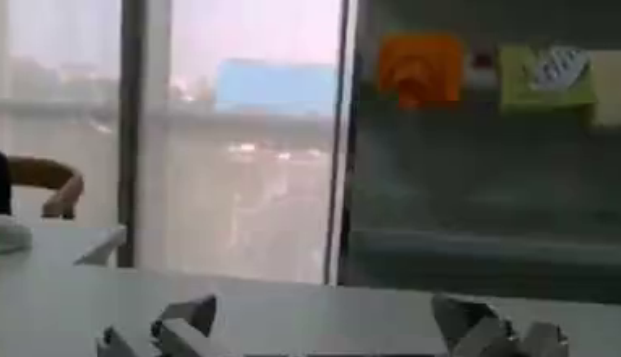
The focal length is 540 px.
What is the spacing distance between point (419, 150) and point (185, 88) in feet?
2.613

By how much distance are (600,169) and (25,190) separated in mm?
1796

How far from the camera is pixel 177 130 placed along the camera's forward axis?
1793 millimetres

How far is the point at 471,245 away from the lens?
1.168 m

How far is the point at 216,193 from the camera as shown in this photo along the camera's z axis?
71.13 inches

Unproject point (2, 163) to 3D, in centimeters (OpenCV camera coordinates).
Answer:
(-95.1, -4.7, 161.2)

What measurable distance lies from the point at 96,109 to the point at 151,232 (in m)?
0.461

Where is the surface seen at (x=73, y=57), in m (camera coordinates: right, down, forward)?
(-0.803, -0.409, 1.780)

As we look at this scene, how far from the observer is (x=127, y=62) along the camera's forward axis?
175.8cm

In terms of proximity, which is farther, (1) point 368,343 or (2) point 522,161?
(2) point 522,161

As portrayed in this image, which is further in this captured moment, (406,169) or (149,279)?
(406,169)

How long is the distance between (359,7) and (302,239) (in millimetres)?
942

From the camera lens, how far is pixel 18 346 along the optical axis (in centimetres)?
43.3

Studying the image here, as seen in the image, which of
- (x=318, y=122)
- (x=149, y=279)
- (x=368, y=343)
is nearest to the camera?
(x=368, y=343)

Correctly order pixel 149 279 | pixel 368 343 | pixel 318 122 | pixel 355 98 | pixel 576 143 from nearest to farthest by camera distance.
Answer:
pixel 368 343, pixel 149 279, pixel 355 98, pixel 576 143, pixel 318 122

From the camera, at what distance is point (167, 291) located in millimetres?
584

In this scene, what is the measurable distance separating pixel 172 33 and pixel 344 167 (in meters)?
0.977

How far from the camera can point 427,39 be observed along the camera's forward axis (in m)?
1.140

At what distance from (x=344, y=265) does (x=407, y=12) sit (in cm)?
80.8

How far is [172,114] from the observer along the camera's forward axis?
1.788 meters

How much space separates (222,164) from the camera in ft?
5.890

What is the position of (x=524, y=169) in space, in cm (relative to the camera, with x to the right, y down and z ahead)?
(60.8, -2.6, 154.1)

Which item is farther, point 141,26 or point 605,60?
point 141,26
